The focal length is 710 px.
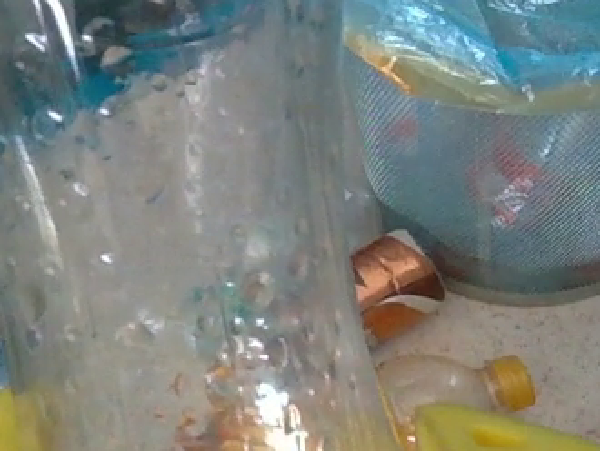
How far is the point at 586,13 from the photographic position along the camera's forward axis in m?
0.303

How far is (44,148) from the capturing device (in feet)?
0.215

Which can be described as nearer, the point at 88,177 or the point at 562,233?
the point at 88,177

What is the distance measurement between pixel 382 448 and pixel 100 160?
3.9cm

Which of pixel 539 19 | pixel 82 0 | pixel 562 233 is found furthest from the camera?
pixel 562 233

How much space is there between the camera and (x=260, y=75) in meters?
0.067

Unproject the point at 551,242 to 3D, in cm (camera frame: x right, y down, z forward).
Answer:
(15.0, 1.0, 44.5)

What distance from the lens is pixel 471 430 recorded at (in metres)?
0.083

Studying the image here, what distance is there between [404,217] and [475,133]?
0.113 meters

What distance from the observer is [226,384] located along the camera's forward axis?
0.227 feet

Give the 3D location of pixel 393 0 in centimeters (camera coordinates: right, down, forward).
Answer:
(4.3, -10.4, 32.7)

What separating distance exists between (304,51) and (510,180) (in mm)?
359

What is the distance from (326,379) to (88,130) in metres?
0.033

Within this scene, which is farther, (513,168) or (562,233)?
(562,233)

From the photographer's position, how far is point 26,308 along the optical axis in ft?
0.231

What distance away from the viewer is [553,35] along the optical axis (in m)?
0.313

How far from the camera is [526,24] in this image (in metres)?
0.311

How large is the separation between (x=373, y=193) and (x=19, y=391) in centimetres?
45.2

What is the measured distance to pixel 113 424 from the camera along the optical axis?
69mm

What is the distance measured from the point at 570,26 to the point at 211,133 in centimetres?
28.4

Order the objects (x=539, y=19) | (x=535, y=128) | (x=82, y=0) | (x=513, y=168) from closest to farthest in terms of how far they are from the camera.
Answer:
(x=82, y=0), (x=539, y=19), (x=535, y=128), (x=513, y=168)

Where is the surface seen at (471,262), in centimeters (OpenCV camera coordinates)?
(11.1, 2.4, 48.1)

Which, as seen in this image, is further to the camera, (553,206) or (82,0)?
(553,206)
